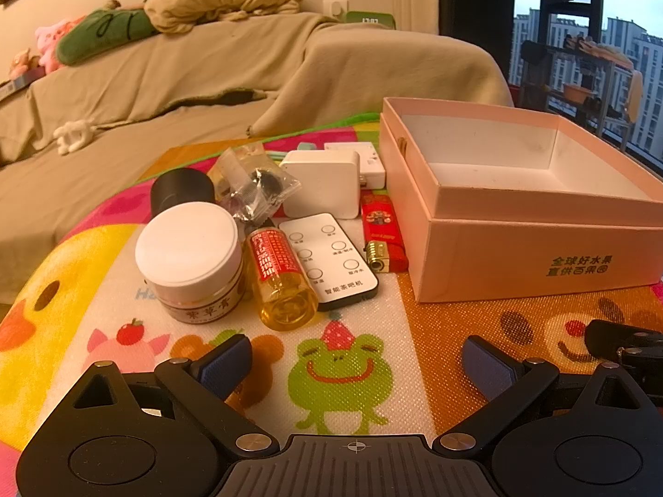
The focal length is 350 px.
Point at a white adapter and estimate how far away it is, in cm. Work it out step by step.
Location: (322, 182)
Opposite edges: (319, 150), (320, 213)
Size in the image = √((320 − 319)² + (213 − 150)²) = 63 px
Real size ≈ 4.4 cm
Depth = focal length × real size ÷ size in the image = 350 × 4.4 ÷ 63 = 24.4 cm
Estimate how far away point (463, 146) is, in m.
0.323
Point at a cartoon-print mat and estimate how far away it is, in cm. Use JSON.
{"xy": [345, 369], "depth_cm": 15.0}
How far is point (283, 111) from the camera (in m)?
0.415
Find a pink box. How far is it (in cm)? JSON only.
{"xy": [535, 249], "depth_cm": 16.1}
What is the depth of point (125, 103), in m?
0.842
